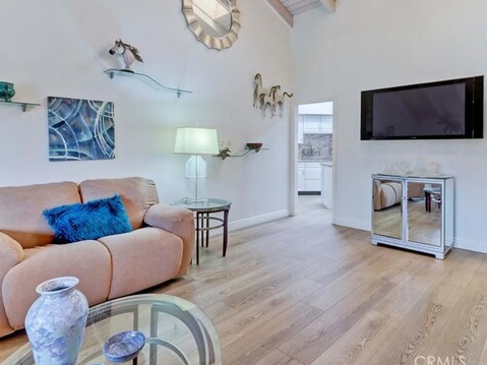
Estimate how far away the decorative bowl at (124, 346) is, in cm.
119.1
